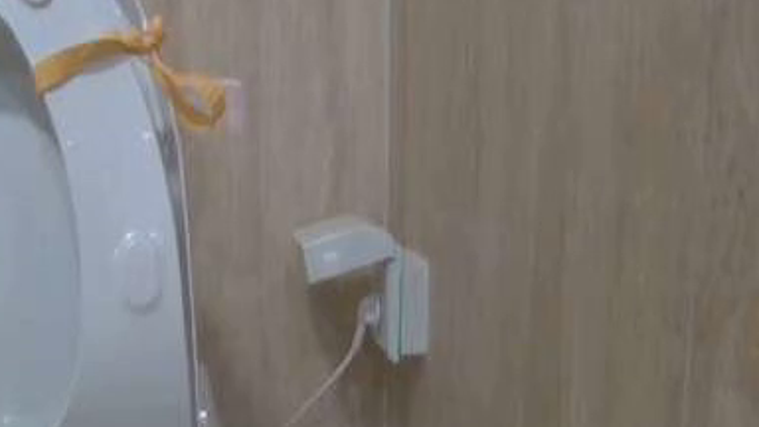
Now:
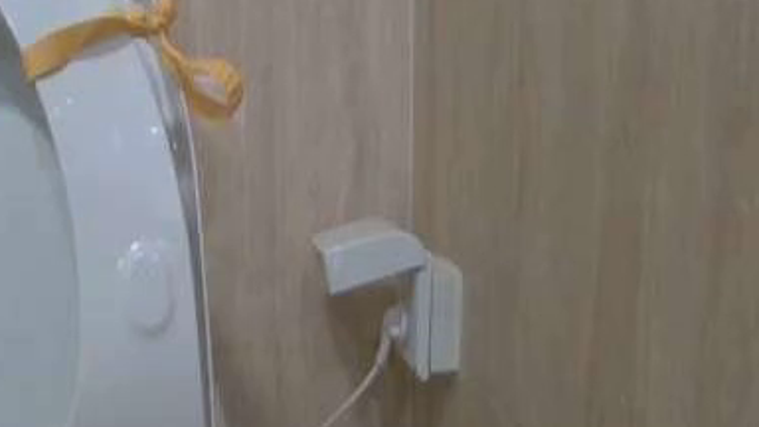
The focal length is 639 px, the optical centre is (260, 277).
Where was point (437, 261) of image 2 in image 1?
[407, 254]
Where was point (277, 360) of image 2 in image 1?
[262, 345]
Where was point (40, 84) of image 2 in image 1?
[48, 95]
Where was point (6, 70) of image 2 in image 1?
[18, 83]
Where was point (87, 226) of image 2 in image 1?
[89, 218]
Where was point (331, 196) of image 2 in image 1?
[311, 195]
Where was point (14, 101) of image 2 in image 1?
[25, 110]
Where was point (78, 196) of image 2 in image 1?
[80, 193]
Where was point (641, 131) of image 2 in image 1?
[569, 137]
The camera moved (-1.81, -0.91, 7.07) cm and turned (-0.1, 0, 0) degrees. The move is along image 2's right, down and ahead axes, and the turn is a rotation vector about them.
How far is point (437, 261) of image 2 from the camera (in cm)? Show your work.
Same point in image 1: (407, 254)
Lens distortion: small
Corrected for the turn = (407, 254) rotated by (0.1, 0, 0) degrees = (407, 253)
Parallax in x = 407 - 437 = -30 px
Pixels from centre = 407 - 260 = 147 px
Depth = (focal length × move right - pixels from centre × move ahead) / parallax = (639 × (-1.81) - 147 × 7.07) / (-30) = (-1156.59 - 1039.29) / (-30) = -2195.88 / (-30) = 73.2 cm
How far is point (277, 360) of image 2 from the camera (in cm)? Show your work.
Same point in image 1: (262, 345)
Lens distortion: small, but non-square pixels can throw off triangulation
Depth ≈ 79.4 cm
